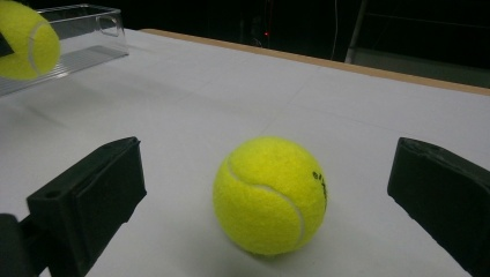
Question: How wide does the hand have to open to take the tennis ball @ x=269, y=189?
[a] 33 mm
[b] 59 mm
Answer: [b] 59 mm

